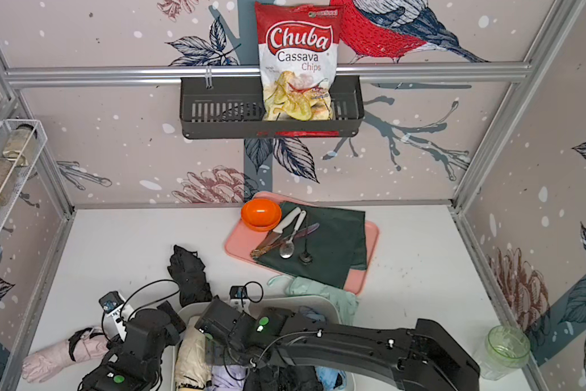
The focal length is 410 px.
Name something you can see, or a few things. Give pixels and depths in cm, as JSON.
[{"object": "silver spoon", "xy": [287, 249], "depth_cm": 112.1}, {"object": "dark green cloth napkin", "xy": [323, 244], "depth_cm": 111.9}, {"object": "dark small spoon", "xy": [306, 258], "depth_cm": 108.0}, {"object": "gold handled knife", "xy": [272, 236], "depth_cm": 115.6}, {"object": "pink plastic tray", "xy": [279, 200], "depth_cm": 122.9}, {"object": "orange plastic bowl", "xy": [259, 214], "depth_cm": 116.6}]
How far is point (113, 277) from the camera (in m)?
1.073
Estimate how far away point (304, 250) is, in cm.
111.2
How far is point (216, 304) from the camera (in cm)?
66.4
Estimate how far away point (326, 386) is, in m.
0.845
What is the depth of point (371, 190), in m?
1.249
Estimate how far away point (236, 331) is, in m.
0.656
